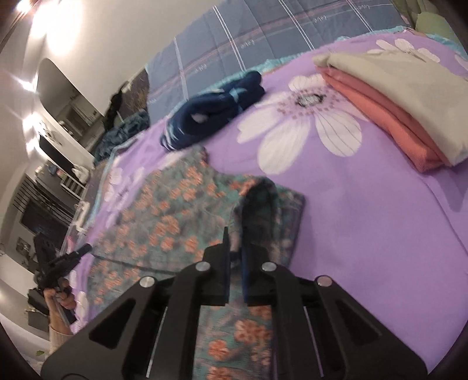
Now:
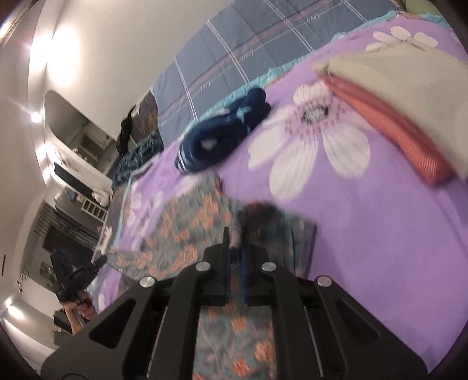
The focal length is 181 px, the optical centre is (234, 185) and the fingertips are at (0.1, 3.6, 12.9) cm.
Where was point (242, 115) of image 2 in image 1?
[236, 94]
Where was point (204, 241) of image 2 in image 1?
[184, 211]
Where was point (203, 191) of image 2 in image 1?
[187, 162]
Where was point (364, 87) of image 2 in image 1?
[363, 78]
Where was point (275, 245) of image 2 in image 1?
[263, 216]
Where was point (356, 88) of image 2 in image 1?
[355, 79]
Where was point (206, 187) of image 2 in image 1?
[190, 159]
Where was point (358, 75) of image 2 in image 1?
[358, 68]
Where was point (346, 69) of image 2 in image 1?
[346, 62]
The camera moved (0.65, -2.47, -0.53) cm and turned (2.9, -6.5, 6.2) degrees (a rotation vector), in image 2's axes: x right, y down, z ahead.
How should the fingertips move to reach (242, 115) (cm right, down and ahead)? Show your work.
Match in image 1: (236, 94)
Lens distortion: too large to triangulate
Depth ≈ 33.4 cm
Right of the camera ≈ 1.5 cm
Down from the camera ≈ -13.8 cm
From the fingertips = (right, down, depth) - fingertips = (1.5, -13.8, 33.4) - (0.1, 3.6, 12.9) = (1.4, -17.4, 20.5) cm
Between the fingers? no
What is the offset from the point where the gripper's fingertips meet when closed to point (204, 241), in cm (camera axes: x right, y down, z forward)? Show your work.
Match in image 1: (184, 211)
Lens distortion: too large to triangulate
Depth ≈ 23.6 cm
Right of the camera ≈ -4.0 cm
Down from the camera ≈ 7.6 cm
From the fingertips = (right, down, depth) - fingertips = (-4.0, 7.6, 23.6) - (0.1, 3.6, 12.9) = (-4.1, 4.0, 10.7) cm
Between the fingers? no
